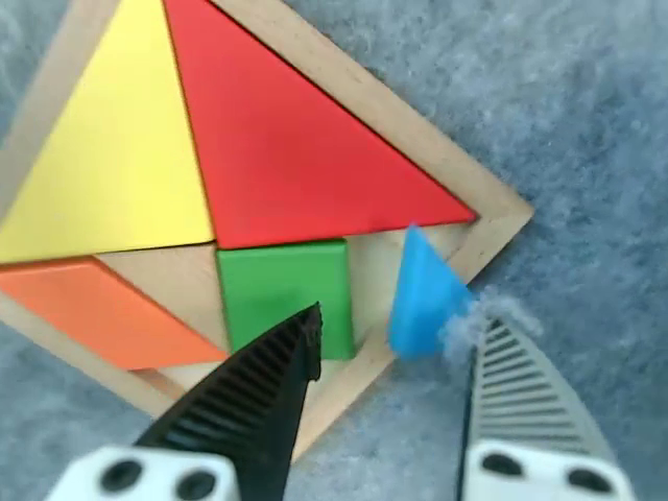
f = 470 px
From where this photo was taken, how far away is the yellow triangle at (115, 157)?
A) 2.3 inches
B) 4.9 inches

B

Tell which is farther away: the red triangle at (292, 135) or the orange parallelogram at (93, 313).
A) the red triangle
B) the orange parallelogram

B

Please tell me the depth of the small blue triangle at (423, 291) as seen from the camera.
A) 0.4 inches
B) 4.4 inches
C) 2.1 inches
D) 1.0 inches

B

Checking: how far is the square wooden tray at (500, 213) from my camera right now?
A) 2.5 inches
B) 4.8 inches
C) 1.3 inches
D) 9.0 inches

B

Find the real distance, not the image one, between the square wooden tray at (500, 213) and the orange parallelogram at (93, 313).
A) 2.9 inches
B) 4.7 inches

B

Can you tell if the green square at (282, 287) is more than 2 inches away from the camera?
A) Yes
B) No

A

